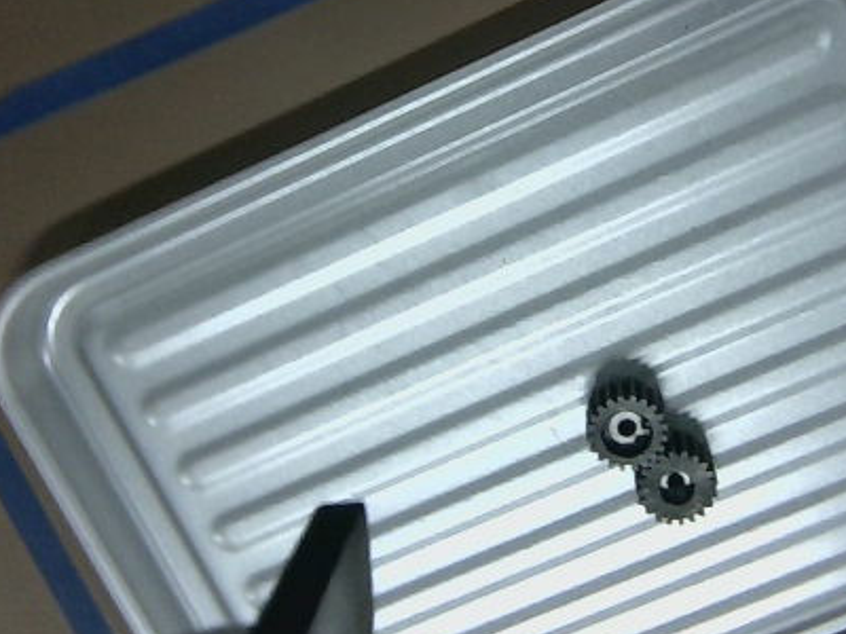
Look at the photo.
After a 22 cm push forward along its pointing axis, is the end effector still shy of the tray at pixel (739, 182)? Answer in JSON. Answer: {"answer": false}
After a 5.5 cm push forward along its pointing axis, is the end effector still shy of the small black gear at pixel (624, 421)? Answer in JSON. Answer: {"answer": true}
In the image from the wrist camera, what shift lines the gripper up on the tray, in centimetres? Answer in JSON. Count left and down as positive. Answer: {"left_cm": -3.1, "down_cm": -4.5}
